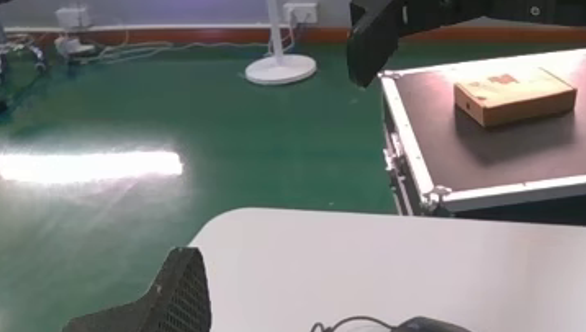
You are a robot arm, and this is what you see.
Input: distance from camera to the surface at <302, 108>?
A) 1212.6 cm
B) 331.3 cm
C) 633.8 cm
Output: B
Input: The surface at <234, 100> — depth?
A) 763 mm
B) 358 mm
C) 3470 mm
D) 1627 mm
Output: C
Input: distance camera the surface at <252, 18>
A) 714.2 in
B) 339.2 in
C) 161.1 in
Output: C
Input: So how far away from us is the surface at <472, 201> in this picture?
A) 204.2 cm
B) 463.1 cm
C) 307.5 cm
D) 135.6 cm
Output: D
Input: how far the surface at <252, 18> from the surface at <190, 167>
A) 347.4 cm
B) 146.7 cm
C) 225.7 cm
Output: B
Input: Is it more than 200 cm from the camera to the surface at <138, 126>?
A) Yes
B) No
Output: A
